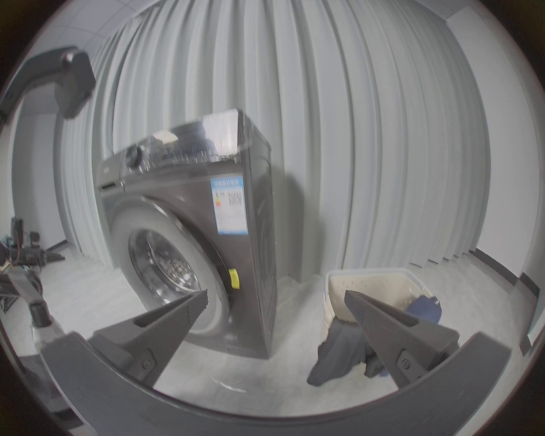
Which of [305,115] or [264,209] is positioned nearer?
[264,209]

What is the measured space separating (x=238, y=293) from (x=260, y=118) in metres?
0.760

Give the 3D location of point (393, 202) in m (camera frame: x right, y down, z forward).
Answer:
(0.733, -0.095, 0.745)

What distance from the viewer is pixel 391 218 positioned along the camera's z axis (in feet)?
2.536

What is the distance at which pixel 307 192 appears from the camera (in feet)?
2.449

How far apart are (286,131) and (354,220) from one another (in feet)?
2.125

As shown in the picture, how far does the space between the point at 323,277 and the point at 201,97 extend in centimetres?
138.0

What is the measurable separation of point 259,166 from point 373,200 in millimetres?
696

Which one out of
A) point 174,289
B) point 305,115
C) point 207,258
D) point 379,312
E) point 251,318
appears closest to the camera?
point 379,312

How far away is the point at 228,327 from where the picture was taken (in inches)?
15.98

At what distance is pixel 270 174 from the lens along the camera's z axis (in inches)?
23.55

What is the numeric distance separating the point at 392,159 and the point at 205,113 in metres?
1.131

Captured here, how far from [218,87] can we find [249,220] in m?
0.877

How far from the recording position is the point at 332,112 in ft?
2.144

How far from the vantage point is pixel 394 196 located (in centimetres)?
73.4

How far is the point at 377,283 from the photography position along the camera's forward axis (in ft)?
1.671

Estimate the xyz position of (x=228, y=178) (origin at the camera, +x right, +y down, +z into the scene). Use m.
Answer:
(-0.084, -0.074, 0.264)

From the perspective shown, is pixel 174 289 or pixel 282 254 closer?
pixel 174 289

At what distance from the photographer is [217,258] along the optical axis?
323 mm

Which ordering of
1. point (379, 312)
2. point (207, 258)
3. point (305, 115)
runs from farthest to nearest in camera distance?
point (305, 115) → point (207, 258) → point (379, 312)

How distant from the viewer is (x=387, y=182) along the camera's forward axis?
0.747 meters

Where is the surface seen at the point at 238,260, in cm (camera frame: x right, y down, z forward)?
(-7.7, 9.4, 31.7)
